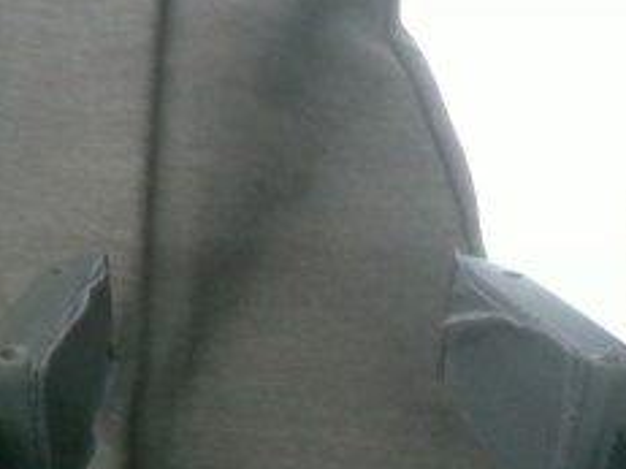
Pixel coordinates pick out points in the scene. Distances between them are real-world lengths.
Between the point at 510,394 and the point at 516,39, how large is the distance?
11.9 cm

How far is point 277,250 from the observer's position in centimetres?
13.1

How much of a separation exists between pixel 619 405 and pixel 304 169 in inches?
3.15

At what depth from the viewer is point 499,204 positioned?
16.1 cm

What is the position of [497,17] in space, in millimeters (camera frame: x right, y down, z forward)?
(51, -61, 178)

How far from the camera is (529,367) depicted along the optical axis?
0.085m

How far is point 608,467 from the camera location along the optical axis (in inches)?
3.04

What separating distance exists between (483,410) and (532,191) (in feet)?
0.270

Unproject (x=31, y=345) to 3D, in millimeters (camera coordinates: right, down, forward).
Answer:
(-35, 14, 70)

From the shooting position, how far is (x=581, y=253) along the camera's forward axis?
0.507 feet

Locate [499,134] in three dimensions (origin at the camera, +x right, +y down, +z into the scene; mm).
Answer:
(49, -27, 167)

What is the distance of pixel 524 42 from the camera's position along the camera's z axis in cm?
17.5

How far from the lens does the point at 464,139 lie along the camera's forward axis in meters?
0.167

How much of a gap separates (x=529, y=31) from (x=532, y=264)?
0.067 meters

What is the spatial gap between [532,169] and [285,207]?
7.0 cm

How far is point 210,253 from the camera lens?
12.7 cm

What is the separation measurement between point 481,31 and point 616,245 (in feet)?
0.227

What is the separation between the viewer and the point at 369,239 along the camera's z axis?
13.1 cm
